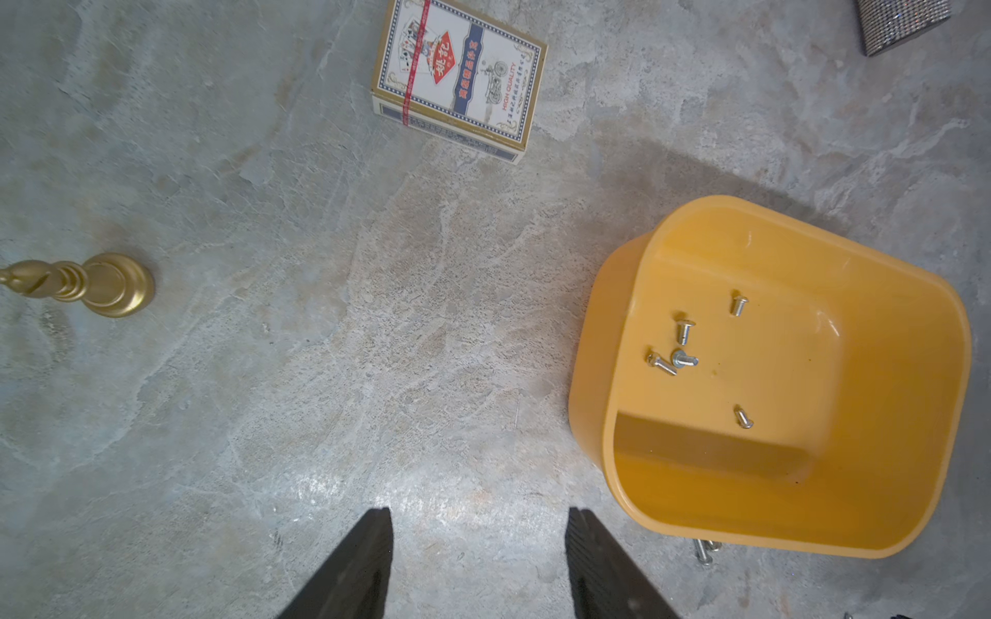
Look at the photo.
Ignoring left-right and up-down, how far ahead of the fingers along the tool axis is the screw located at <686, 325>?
About 0.146 meters
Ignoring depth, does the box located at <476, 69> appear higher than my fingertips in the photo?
Yes
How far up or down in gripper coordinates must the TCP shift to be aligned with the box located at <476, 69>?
Up: 0.119 meters
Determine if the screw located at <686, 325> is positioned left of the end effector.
No
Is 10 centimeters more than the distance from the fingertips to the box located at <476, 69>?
No
